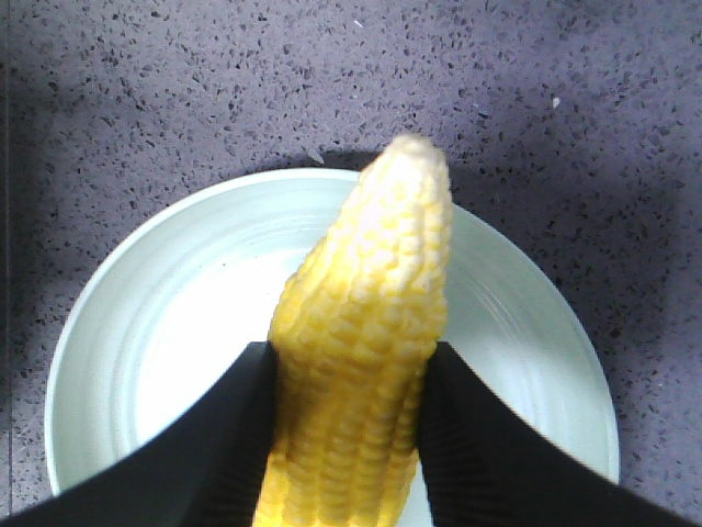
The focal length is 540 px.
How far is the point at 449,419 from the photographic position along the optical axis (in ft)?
0.307

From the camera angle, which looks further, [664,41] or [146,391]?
[146,391]

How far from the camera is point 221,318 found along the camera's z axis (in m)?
0.206

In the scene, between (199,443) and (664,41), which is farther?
(664,41)

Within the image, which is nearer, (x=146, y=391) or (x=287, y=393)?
(x=287, y=393)

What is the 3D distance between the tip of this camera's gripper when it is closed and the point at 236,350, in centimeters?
9.7

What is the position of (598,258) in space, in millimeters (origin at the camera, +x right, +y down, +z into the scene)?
(89, 4, 195)

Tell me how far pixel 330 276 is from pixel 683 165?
0.148 m

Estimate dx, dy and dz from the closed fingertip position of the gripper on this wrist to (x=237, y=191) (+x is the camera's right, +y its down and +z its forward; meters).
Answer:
(-0.037, -0.048, 0.059)

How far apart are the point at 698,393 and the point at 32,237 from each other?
261mm

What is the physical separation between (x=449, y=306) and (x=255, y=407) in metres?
0.104

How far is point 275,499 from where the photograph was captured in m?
0.119

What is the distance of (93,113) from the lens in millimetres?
213

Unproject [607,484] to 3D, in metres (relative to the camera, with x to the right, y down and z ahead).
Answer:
(0.032, 0.029, 0.067)

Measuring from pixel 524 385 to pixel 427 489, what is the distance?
0.086 m

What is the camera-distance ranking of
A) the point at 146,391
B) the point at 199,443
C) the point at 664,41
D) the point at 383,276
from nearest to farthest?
1. the point at 199,443
2. the point at 383,276
3. the point at 664,41
4. the point at 146,391

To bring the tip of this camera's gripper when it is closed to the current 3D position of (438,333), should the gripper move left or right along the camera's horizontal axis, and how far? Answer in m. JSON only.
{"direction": "right", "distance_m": 0.018}

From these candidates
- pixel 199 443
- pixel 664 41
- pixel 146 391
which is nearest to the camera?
pixel 199 443

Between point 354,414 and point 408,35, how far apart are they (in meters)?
0.140

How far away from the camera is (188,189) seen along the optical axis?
210mm

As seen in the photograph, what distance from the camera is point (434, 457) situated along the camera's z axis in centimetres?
10.3

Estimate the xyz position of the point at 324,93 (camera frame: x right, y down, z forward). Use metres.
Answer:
(-0.010, -0.057, 0.200)

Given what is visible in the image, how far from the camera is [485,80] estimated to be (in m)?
0.193

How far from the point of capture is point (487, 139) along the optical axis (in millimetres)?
195

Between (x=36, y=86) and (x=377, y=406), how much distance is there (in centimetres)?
19.2

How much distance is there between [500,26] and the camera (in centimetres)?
19.1

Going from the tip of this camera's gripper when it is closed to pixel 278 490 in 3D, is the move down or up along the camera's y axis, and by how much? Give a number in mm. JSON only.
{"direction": "down", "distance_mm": 23}
